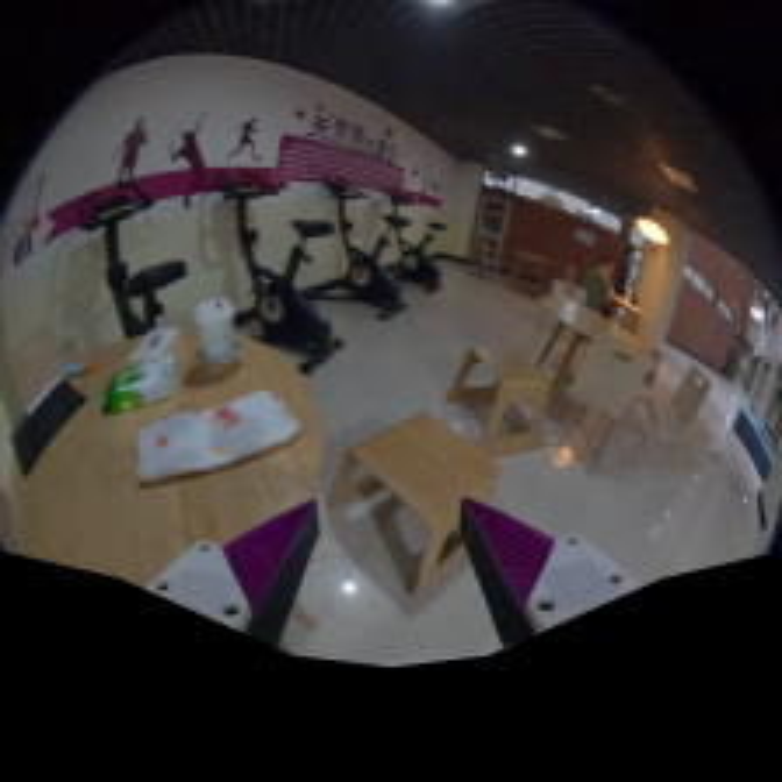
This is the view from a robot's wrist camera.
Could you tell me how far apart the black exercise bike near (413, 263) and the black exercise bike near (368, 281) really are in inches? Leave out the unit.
55.8
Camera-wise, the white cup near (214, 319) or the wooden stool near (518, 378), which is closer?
white cup
